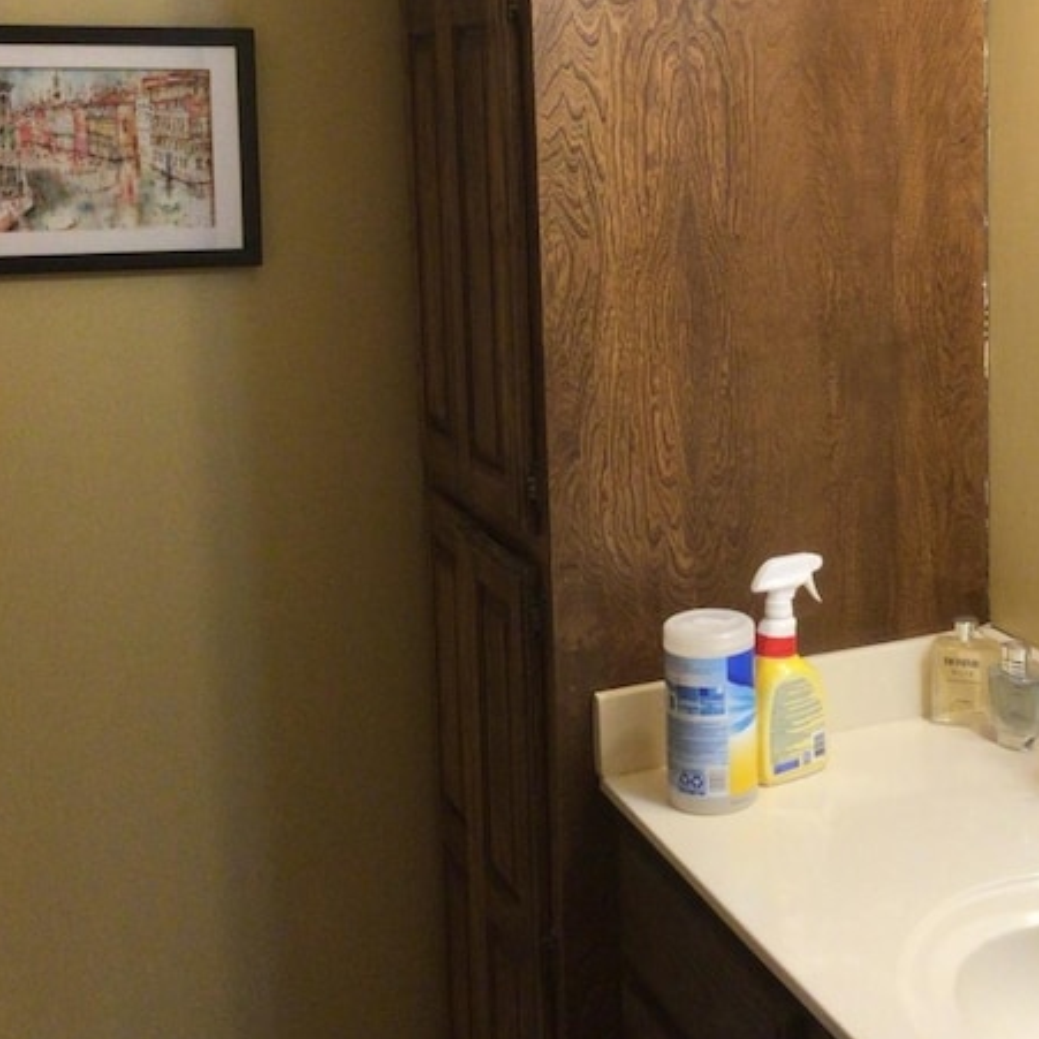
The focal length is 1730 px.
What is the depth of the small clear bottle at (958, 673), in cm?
206.6
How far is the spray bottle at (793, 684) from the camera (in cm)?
188.8
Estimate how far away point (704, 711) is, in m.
1.813
